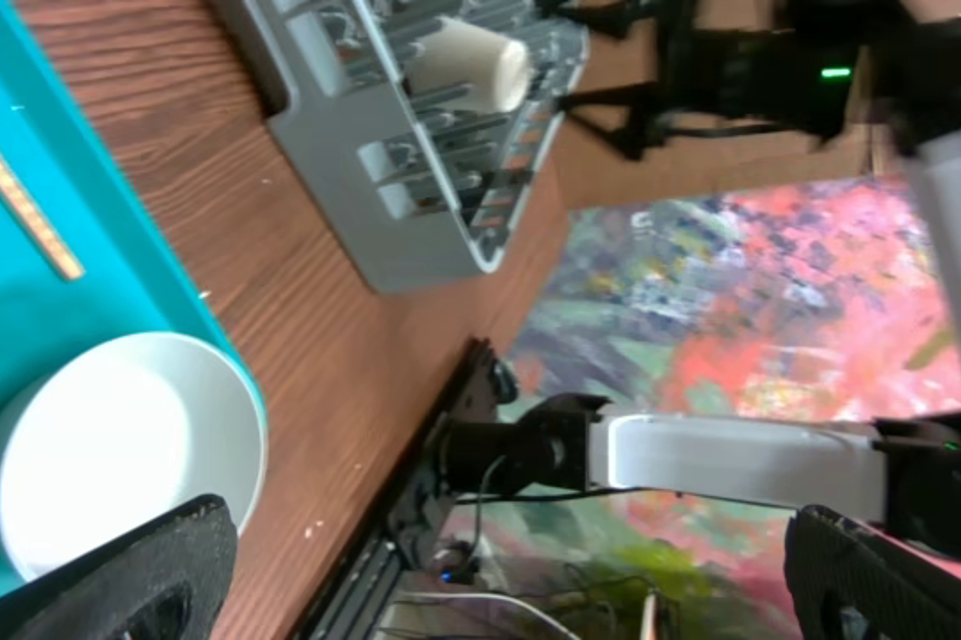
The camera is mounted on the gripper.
- the chopstick at (25, 212) forward separation from the fingertips along the tool axis: 0.178 m.
- depth to the bowl at (129, 434): 0.286 m.
- fingertips → the teal serving tray at (41, 319): 0.271 m.
- sideways move to the chopstick at (25, 212): 0.215 m left.
- the bowl at (129, 434) side relative to gripper (left/right): Left.
